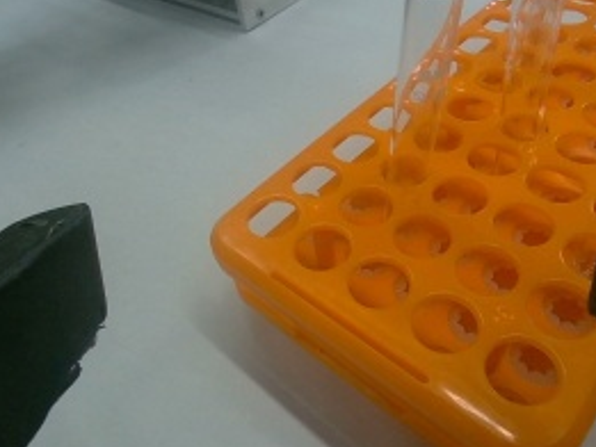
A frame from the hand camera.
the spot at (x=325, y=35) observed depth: 35 cm
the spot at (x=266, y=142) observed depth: 28 cm
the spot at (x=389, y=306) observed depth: 14 cm
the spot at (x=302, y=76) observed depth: 32 cm
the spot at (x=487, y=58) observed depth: 22 cm
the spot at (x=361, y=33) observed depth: 35 cm
